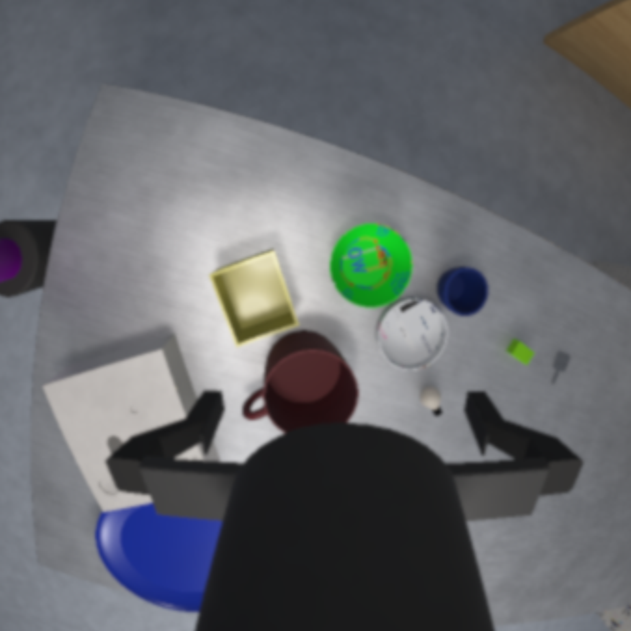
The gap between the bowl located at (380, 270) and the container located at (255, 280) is 1.8 in.
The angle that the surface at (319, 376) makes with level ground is 0°.
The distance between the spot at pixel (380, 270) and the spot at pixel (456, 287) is 3.8 in.
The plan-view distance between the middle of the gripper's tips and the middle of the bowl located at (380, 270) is 3.3 in.
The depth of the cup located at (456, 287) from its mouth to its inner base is 1.6 in.
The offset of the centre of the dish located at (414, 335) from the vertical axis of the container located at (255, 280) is 7.2 in.
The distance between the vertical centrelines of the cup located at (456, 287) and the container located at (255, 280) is 8.9 in.
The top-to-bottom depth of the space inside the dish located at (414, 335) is 0.6 in.
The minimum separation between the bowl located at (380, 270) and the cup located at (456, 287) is 1.5 in.
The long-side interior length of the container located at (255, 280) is 2.7 in.
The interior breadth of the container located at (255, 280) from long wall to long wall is 2.3 in.
